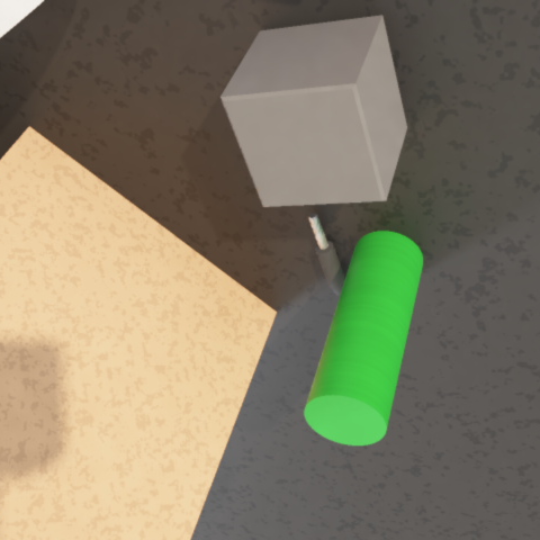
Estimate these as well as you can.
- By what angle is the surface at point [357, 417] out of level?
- ~0 degrees.
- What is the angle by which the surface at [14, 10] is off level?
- ~47 degrees.
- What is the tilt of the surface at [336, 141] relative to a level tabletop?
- ~0 degrees.
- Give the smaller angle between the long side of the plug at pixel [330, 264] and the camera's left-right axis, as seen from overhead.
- ~71 degrees.
